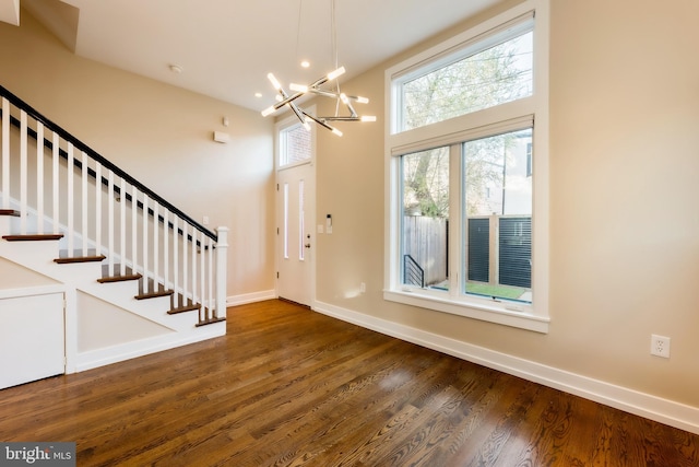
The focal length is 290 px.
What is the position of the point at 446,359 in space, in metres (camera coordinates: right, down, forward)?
(0.90, 1.17, 2.74)

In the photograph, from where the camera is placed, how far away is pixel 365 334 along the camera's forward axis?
11.1 feet

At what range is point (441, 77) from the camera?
299cm

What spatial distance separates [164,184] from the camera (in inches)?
152

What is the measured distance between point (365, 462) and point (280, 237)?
3.79 metres

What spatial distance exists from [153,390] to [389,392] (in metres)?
1.75

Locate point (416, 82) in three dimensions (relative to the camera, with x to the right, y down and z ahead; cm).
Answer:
(73, -164, 321)

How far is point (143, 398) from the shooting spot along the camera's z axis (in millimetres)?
2088

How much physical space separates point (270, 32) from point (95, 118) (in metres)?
2.31

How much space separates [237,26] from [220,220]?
2545 millimetres

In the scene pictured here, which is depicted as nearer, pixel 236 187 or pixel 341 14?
pixel 341 14

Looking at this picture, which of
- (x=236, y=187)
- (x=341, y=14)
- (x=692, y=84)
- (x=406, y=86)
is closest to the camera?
(x=692, y=84)

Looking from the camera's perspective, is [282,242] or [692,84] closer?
[692,84]

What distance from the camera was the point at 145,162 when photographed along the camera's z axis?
373cm

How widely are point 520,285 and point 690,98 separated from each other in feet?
5.16

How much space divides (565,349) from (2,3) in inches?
192

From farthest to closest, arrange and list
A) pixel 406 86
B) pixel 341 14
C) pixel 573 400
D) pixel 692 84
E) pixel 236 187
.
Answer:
pixel 236 187 > pixel 406 86 > pixel 341 14 > pixel 573 400 > pixel 692 84

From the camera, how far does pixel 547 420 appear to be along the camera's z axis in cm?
188

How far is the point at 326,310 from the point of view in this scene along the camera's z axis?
4117 millimetres

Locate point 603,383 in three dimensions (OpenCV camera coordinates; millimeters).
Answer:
(1769, 1042, 2055)

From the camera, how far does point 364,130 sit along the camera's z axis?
11.7ft

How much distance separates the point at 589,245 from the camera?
211 cm

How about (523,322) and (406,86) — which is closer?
(523,322)
